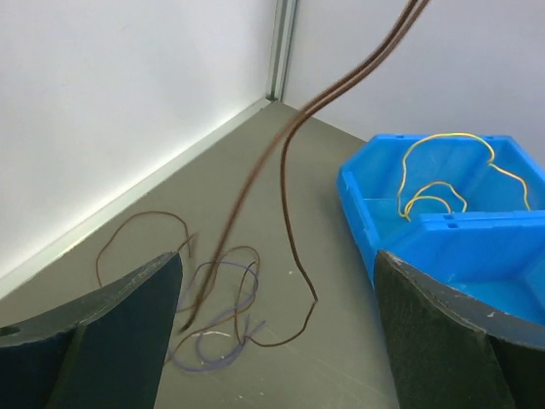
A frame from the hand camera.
Prompt: Roughly how far is the spot at (86,68) from the spot at (537,295) in the actual scene?
Response: 59.9 cm.

Prompt: the depth at the spot at (249,179)?
Response: 56.2 cm.

Prompt: Let me check the distance from the spot at (467,56) to the spot at (311,399).
Response: 51.6 cm.

Prompt: which one is more distant the spot at (457,252) or the spot at (311,399)
Response: The spot at (457,252).

Prompt: How far is the spot at (467,56) from where the picture was taken?
Response: 56.2 cm.

Prompt: How far away from the viewer does the spot at (393,52) sit?
Response: 61.7 cm.

Prompt: How much distance separates the camera from the spot at (86,68)?
Response: 40.6 cm.

